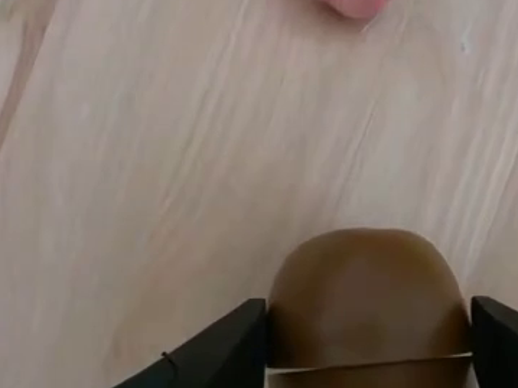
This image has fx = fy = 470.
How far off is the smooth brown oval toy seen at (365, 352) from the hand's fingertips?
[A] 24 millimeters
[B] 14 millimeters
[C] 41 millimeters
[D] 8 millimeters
[A] 24 millimeters
